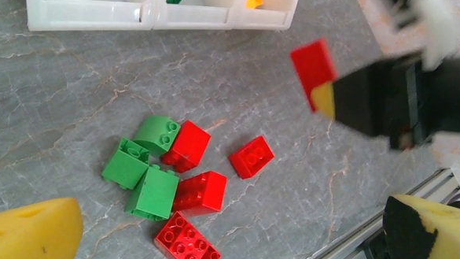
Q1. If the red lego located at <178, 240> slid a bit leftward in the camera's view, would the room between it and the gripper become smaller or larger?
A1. Larger.

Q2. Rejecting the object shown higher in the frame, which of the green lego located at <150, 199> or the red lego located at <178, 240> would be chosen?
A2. The red lego.

